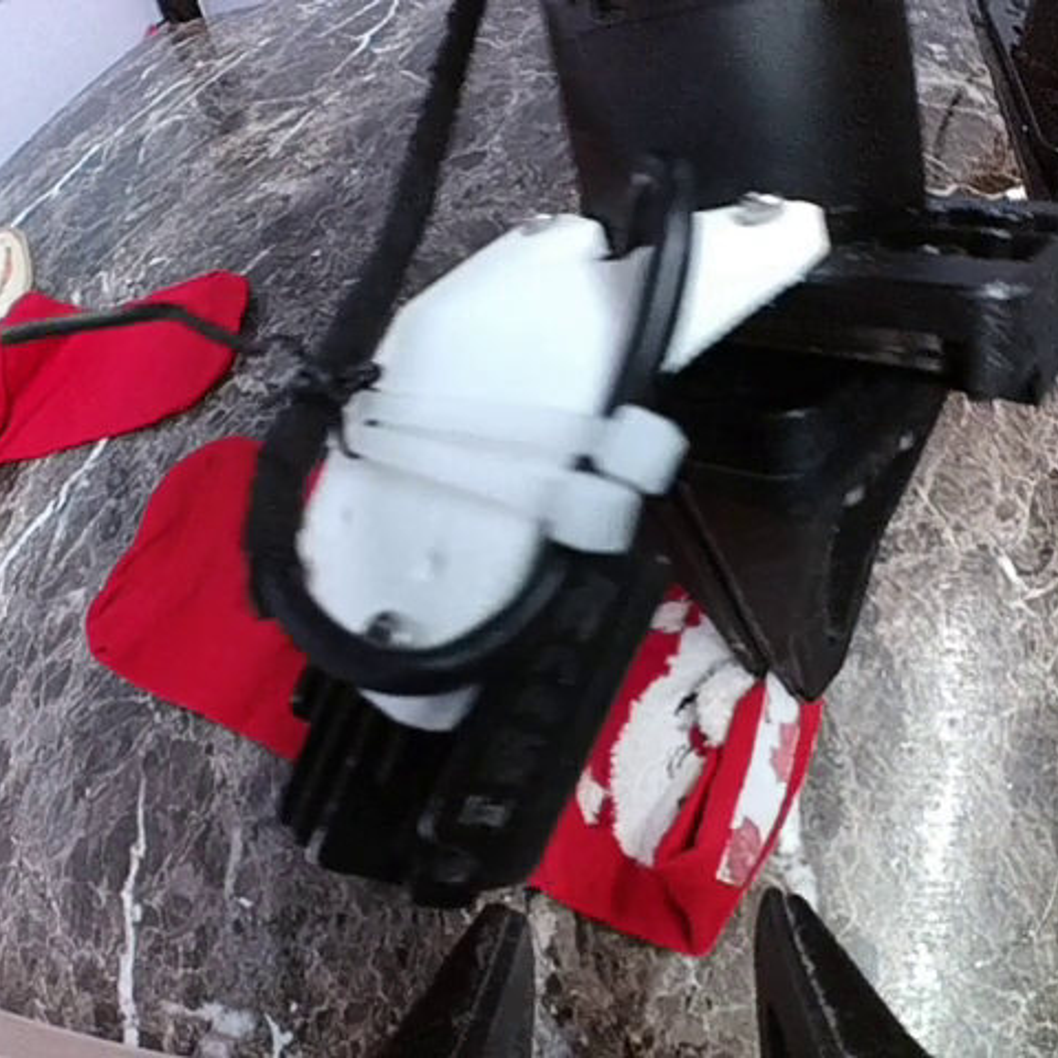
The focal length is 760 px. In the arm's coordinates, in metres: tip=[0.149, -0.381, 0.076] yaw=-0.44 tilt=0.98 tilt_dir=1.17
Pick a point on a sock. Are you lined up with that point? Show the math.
Sock: at (36, 397)
Going straight down, the gripper lands at: (659, 937)
Gap right in the picture ≈ -0.252 m
Gap up in the picture ≈ 0.175 m
Picture right, in the arm's axes = (cos(yaw), sin(yaw)) = (cos(-0.44), sin(-0.44)) = (0.905, -0.426)
Picture up, in the arm's axes = (-sin(yaw), cos(yaw)) = (0.426, 0.905)
Move = gap right × picture right + gap up × picture up = -0.252 × (0.905, -0.426) + 0.175 × (0.426, 0.905) = (-0.154, 0.266) m
New position = tip + move = (0.149, -0.381) + (-0.154, 0.266) = (-0.005, -0.115) m
Distance to move = √((-0.154)² + 0.266²) = 0.307 m
Lined up (within 0.02 m)? 0.307 ≥ 0.02, so no
